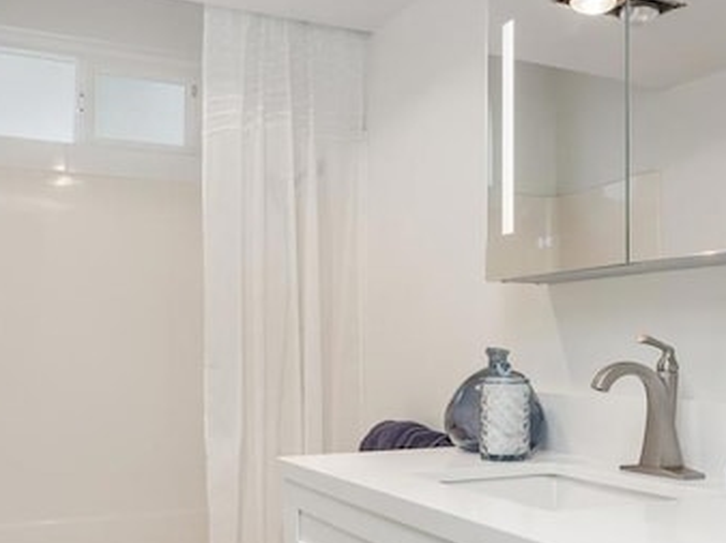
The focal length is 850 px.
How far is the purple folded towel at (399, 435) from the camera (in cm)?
222.3
